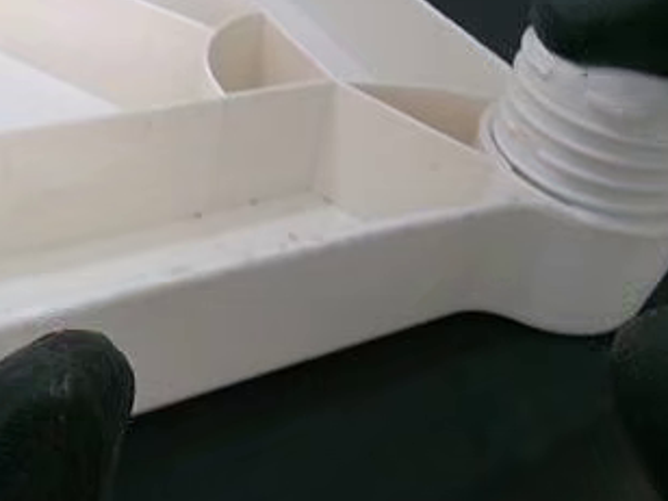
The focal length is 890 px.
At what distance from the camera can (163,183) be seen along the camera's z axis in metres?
0.22

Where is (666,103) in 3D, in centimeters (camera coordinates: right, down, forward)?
(7.1, -3.1, 18.9)

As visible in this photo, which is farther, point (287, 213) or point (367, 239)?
point (287, 213)

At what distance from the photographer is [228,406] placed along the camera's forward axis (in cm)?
19.1

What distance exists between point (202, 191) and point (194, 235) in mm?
11

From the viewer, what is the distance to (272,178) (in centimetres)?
23.6

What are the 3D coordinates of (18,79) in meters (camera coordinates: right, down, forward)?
(-0.093, -0.050, 0.256)

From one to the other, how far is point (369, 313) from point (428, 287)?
16 millimetres

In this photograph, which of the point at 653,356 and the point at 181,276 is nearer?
the point at 653,356

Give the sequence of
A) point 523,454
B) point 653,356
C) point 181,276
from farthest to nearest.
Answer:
1. point 523,454
2. point 181,276
3. point 653,356

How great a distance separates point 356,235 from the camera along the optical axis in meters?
0.17

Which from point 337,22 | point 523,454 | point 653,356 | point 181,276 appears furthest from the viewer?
point 337,22

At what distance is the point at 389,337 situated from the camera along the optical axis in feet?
0.71

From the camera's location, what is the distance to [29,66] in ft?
0.86

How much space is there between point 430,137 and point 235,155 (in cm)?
4.9

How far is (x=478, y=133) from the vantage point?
22.8 cm

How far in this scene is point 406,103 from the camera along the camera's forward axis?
23.8cm

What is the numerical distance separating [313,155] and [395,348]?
0.193 feet

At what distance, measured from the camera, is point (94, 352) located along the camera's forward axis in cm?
9.5

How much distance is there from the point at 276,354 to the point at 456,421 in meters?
0.05

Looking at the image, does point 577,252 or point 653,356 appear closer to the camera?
point 653,356

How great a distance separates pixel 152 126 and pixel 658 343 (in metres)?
0.14

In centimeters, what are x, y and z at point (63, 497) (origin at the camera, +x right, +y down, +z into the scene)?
(-2.4, 2.2, 7.9)
